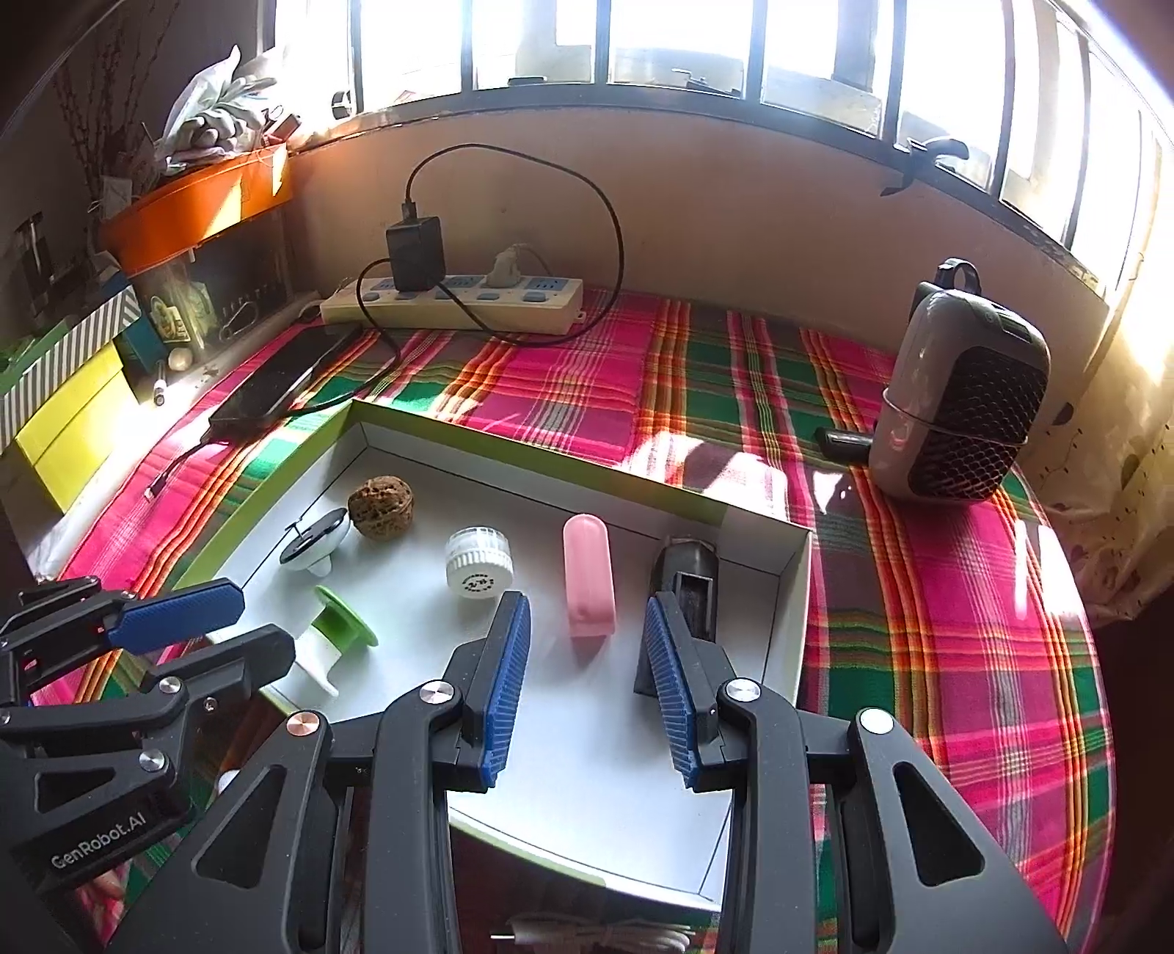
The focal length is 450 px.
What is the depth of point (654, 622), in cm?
10.8
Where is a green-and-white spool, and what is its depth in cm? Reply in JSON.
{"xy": [334, 646], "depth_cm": 14.6}
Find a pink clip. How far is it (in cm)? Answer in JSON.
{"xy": [588, 584], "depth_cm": 16.4}
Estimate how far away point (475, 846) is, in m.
0.12
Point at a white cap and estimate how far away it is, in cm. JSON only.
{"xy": [479, 562], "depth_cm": 16.5}
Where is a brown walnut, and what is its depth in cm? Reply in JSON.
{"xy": [382, 507], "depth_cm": 18.8}
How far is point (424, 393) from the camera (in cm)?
28.9
